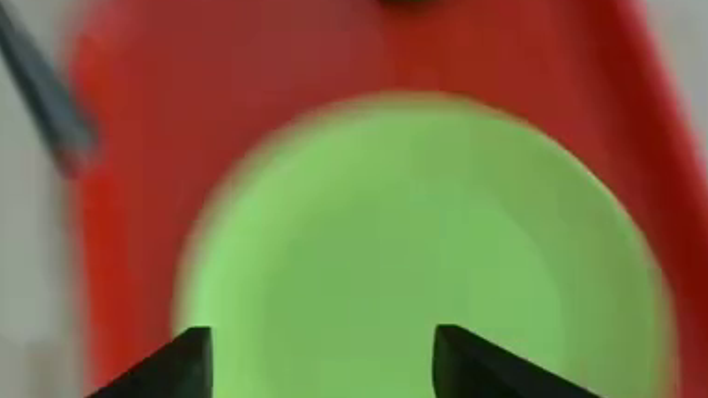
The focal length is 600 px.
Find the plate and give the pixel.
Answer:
(429, 313)

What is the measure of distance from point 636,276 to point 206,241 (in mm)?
227

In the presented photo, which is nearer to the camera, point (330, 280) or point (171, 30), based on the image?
point (330, 280)

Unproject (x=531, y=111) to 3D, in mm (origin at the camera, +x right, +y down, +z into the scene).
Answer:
(99, -49, 366)

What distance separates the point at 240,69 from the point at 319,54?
56 millimetres

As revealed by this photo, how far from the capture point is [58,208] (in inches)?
16.05

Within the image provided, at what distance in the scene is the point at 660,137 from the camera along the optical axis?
336 millimetres

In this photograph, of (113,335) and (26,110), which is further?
(26,110)

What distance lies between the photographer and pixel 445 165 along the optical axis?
0.352 metres

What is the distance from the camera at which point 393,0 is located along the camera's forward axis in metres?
0.400

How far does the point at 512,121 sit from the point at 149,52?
10.10 inches

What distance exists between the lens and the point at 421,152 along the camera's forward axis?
35.5 centimetres

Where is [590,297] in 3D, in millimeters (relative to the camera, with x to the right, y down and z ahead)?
(117, 50, 317)

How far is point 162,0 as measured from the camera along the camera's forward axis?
442mm

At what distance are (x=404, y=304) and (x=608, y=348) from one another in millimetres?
101

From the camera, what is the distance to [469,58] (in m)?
0.382

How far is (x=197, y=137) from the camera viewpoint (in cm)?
40.1

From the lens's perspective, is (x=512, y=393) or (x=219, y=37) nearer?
(x=512, y=393)
